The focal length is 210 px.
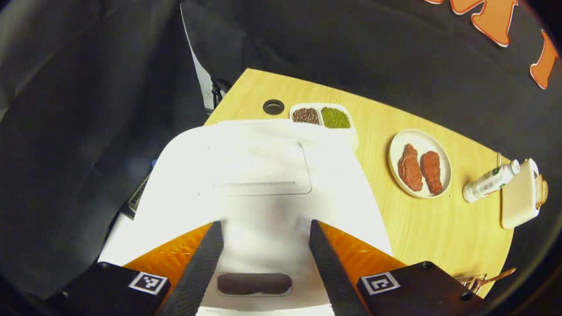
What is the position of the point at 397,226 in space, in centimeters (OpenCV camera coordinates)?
(25.5, 17.1, 38.1)

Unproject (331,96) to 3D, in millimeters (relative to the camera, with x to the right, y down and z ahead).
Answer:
(153, -205, 579)

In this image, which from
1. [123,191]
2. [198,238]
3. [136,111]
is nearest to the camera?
[198,238]

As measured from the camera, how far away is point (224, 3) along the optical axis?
0.506 meters

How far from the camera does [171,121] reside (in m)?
0.876

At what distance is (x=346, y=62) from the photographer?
1.800 ft

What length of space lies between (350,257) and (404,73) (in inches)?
23.52

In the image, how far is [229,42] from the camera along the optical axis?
26.79 inches

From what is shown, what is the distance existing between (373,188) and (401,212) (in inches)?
3.69

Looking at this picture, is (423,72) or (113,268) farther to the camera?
(423,72)

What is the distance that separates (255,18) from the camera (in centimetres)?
53.7

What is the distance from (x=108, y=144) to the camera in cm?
53.8

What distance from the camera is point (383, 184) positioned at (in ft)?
1.423

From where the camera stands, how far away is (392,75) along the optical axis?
0.507 m

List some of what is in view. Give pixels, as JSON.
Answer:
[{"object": "rice cooker", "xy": [265, 194]}]

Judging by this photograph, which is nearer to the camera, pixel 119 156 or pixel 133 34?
pixel 133 34

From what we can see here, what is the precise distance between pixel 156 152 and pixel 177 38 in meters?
0.596

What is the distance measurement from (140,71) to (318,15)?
2.003 ft
